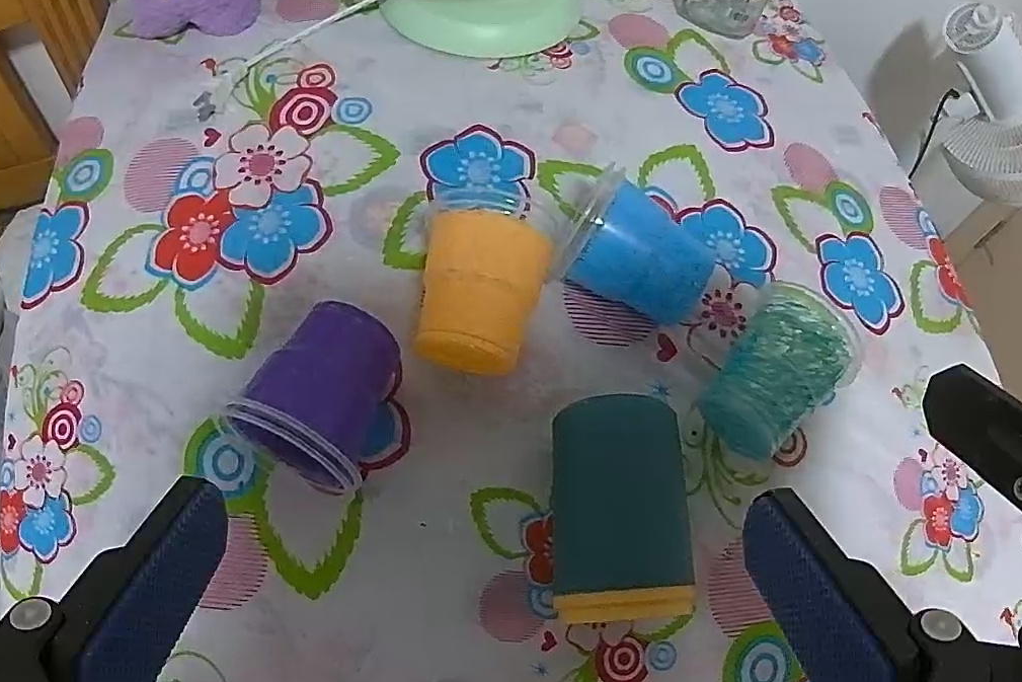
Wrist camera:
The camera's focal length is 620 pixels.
**Question:** If the two were slid sideways, each keeping its distance from the camera, until they overlapped in the picture, which of the blue cup at (629, 253) or the white fan would be partly hidden?
**Answer:** The white fan.

**Question:** Were the wrist camera rolled upside down about its lens axis, would the white fan show up to the left or right of the blue cup at (629, 253)?
**Answer:** Left.

**Question:** Would a camera move just long enough to touch the blue cup at (629, 253) be too short to touch the white fan?
**Answer:** Yes.

**Question:** If the picture were rotated 90 degrees to the right, would the purple cup at (314, 395) sit below or above the white fan?
**Answer:** Above.

**Question:** If the purple cup at (314, 395) were shoved straight away from the orange cup at (488, 258), which way would it slide in the camera's view, right or left?
**Answer:** Left.

**Question:** If someone viewed this photo upside down, would the purple cup at (314, 395) look higher than the blue cup at (629, 253) to them?
**Answer:** Yes.

